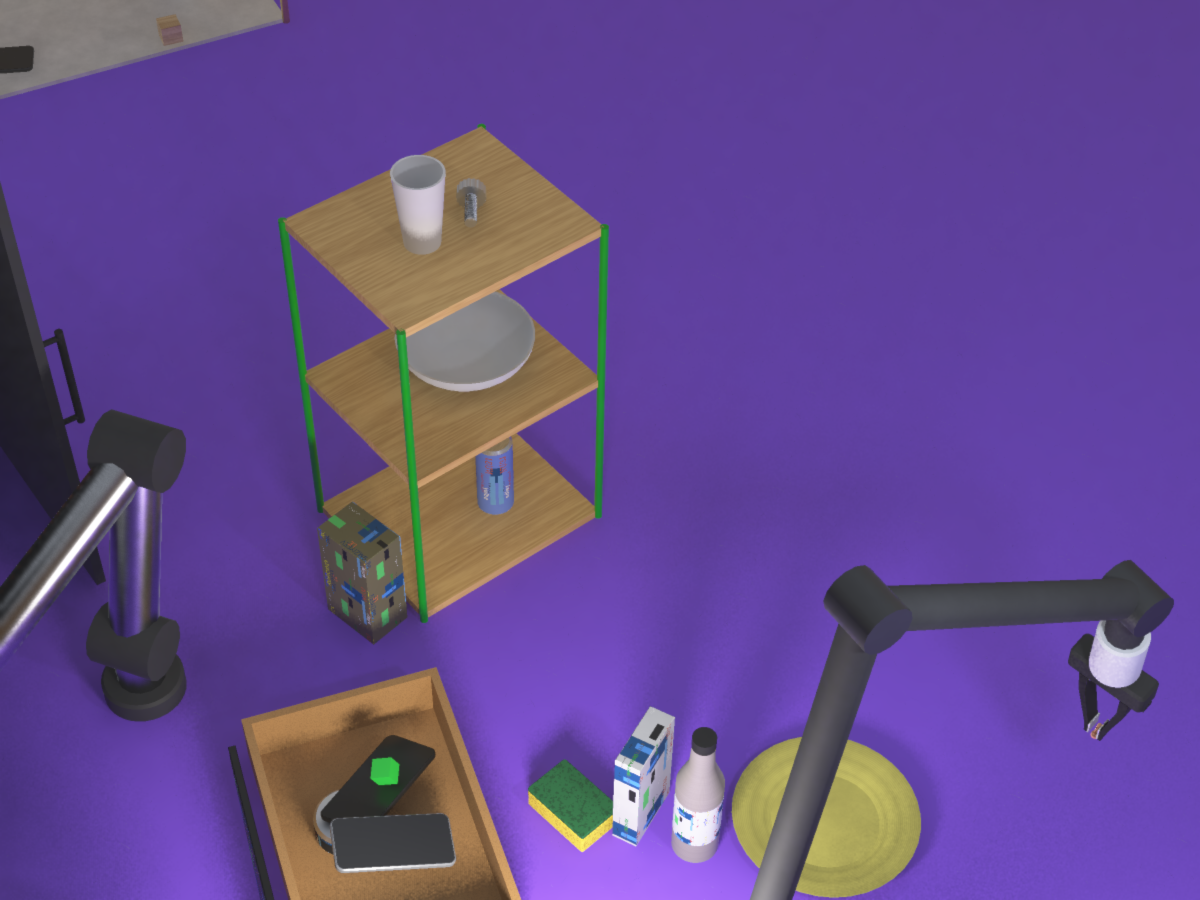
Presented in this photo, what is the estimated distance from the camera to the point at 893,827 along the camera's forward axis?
98.49 inches

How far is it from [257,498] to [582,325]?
60.5cm

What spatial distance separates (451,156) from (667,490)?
633mm

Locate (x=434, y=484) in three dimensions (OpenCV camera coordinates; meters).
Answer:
(-0.243, 0.051, 2.887)

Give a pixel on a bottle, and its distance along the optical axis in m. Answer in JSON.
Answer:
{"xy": [698, 801], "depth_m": 2.372}

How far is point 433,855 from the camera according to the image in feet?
7.92

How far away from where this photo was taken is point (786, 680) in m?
2.67

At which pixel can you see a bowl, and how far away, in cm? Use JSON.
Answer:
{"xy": [473, 345], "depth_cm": 269.6}

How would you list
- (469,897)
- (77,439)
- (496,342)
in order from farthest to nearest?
(77,439), (496,342), (469,897)

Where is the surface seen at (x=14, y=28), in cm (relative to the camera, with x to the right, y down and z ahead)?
(-108.9, -78.4, 365.7)

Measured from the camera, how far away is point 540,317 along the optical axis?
3.15 meters

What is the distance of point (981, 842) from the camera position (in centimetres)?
250.0

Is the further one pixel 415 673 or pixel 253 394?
pixel 253 394

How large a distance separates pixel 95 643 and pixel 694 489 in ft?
2.93

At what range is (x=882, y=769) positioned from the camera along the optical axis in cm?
255.5

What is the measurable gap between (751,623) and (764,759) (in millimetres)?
238

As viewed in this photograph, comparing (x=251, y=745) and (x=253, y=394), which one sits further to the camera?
(x=253, y=394)

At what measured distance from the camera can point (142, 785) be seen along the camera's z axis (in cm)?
253.9

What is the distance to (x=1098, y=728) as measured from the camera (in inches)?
87.19
